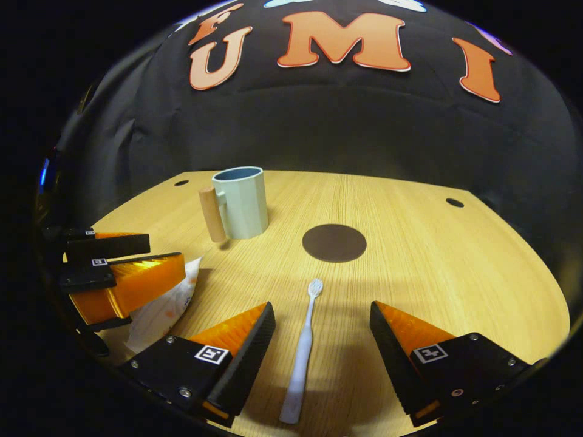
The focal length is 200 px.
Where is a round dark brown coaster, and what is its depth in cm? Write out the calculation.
Position in the image: (334, 242)
Endpoints: (302, 243), (366, 243)
Size in the image = 366 - 302 = 64 px
Real size ≈ 8.6 cm
Distance from the camera = focal length * real size / size in the image = 200 * 8.6 / 64 = 26.9 cm
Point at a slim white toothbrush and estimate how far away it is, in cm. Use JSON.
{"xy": [302, 351], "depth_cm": 12.3}
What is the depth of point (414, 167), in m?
0.491
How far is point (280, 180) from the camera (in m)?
0.507
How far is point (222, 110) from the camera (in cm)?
49.9
